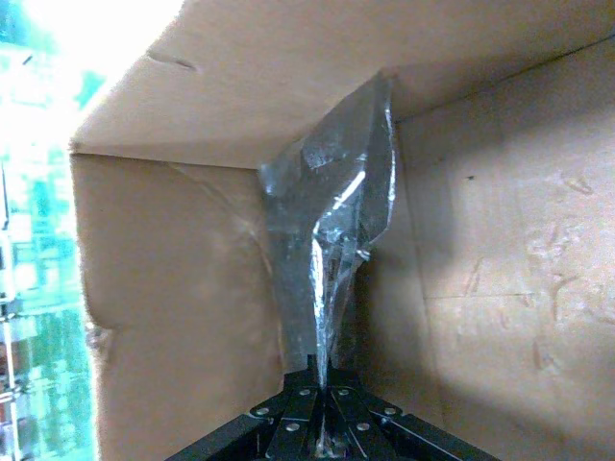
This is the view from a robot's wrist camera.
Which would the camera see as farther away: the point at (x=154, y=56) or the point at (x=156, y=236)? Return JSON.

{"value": "point at (x=156, y=236)"}

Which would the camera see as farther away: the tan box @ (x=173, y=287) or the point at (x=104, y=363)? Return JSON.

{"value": "tan box @ (x=173, y=287)"}

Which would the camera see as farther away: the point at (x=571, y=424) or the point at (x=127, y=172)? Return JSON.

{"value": "point at (x=127, y=172)"}

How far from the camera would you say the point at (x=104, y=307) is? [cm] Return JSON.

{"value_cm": 21.2}

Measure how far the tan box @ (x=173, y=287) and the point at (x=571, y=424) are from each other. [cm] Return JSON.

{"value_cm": 22.7}

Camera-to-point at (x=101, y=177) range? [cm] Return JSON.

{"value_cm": 22.3}

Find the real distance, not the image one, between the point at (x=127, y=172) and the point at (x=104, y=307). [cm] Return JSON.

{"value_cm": 8.3}

